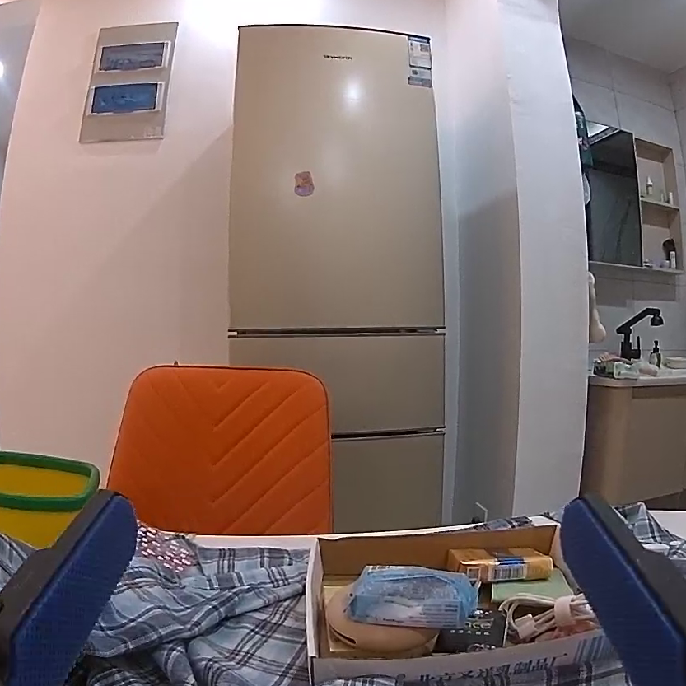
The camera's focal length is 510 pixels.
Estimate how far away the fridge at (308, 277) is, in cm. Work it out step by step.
Actual size ~ 51.5 cm
Opposite edges: (228, 277), (442, 279)
Size in the image = sqrt((442 - 228)**2 + (279 - 277)**2) = 214 px
Distance from the camera = focal length * actual size / size in the image = 510 * 51.5 / 214 = 122.7 cm
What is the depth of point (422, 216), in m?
1.217
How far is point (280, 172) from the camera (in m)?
1.157
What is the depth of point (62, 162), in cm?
153.4
